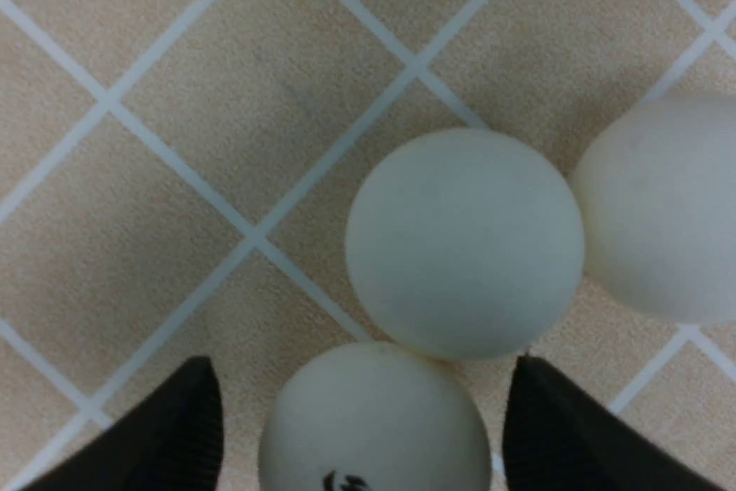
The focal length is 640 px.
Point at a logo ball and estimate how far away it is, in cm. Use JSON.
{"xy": [375, 421], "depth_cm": 9.2}
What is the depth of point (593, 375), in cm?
13.0
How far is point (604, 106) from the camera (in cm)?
12.9
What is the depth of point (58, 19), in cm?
12.5
